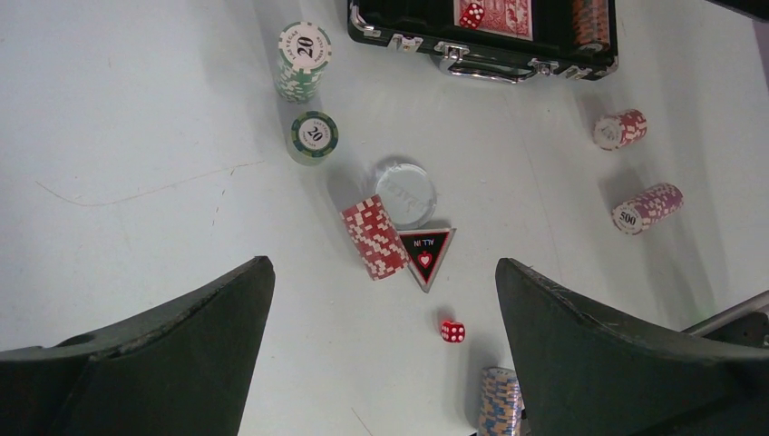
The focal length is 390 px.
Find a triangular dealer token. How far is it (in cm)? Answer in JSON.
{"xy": [425, 242], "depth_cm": 38.0}
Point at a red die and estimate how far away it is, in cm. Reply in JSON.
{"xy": [452, 331], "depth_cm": 37.6}
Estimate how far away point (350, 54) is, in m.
0.374
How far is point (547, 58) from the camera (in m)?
0.391
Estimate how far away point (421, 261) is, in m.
0.378
